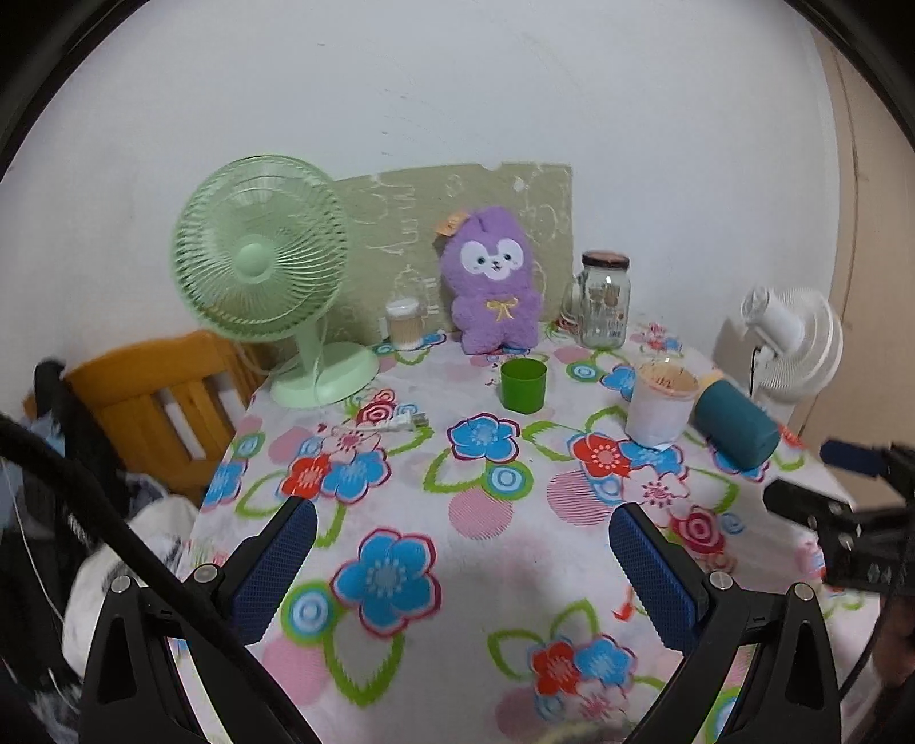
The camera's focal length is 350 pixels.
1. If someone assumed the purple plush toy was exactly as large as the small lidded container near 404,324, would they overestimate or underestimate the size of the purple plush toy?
Underestimate.
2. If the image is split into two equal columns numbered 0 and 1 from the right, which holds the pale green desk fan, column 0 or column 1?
Column 1.
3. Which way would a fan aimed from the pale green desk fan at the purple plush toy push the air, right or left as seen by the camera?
Right.
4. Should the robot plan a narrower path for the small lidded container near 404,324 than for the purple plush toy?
Yes.
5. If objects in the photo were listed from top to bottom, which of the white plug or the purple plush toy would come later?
The white plug.
